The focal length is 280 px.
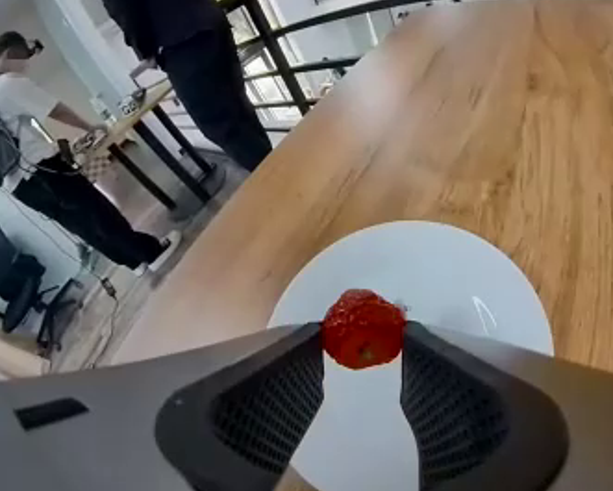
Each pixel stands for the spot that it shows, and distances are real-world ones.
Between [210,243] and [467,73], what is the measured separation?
1.271 ft

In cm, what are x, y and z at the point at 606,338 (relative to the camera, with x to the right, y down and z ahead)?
(16.9, 6.5, 10.6)

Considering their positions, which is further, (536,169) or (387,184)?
(387,184)

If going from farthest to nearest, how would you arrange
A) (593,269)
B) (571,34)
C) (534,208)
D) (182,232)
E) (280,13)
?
(280,13) > (182,232) > (571,34) > (534,208) > (593,269)

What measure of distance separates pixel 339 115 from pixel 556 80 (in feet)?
0.912

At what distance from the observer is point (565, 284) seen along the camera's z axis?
133mm

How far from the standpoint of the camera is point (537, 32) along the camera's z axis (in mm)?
230

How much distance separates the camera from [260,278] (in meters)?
0.276

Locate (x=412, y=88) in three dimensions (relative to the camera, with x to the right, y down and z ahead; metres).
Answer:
(0.134, -0.205, 0.309)

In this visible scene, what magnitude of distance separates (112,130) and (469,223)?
71.12 inches

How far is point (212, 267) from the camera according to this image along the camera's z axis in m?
0.320

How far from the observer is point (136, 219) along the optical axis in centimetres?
245.7

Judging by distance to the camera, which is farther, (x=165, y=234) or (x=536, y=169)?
(x=165, y=234)

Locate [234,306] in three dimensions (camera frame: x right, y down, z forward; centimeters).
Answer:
(-6.9, 5.9, 27.4)

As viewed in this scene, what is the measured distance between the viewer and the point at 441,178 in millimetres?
222

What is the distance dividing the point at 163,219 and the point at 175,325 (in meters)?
2.093

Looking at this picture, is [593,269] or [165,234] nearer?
[593,269]

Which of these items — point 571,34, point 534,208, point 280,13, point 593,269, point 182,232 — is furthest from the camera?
point 280,13

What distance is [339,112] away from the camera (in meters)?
0.362

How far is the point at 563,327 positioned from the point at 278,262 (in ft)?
0.773

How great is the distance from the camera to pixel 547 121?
179mm

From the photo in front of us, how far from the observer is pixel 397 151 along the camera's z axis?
0.875ft

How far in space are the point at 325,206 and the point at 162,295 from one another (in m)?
0.227
